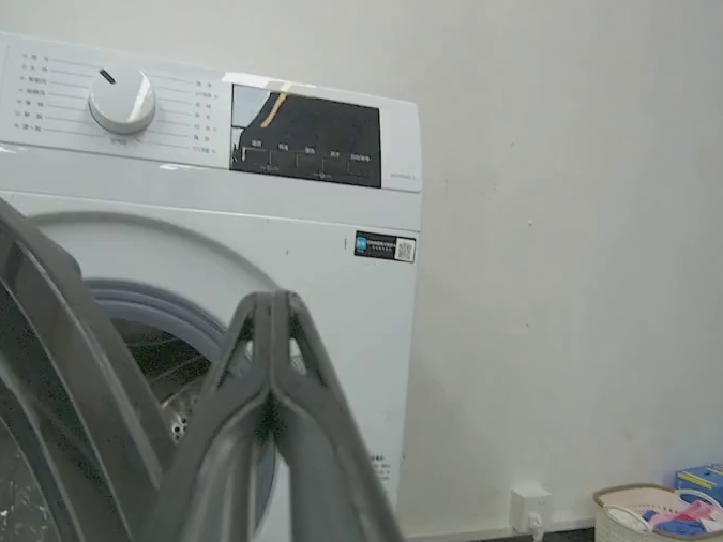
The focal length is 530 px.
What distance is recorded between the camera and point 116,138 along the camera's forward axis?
16.78 inches

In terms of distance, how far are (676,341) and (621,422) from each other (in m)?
0.252

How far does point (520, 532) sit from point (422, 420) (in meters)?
0.391

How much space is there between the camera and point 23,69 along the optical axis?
1.313 feet

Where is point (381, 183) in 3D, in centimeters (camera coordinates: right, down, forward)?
(1.7, -8.4, 52.0)

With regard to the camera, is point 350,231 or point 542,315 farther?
point 542,315

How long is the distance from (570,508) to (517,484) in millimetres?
169

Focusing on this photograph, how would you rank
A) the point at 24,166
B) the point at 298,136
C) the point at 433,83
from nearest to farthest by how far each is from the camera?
the point at 24,166
the point at 298,136
the point at 433,83

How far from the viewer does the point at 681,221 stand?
1410 mm

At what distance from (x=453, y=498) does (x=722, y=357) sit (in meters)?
0.830

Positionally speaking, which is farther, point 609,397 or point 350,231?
point 609,397

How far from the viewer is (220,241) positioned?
1.489ft

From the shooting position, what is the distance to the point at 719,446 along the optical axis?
150.3 cm

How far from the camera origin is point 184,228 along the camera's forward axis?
443 mm

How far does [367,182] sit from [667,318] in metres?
1.191

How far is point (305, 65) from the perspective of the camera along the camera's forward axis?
104.2 cm

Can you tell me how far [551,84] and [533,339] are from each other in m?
0.580

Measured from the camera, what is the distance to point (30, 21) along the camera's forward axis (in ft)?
2.775

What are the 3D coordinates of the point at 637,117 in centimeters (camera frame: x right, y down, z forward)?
(64.8, -36.4, 134.1)

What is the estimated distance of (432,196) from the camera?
1.157 m

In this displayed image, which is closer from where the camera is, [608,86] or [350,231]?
[350,231]

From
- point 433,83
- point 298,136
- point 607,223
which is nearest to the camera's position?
point 298,136

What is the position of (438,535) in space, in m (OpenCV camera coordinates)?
(0.170, 0.599, 1.208)
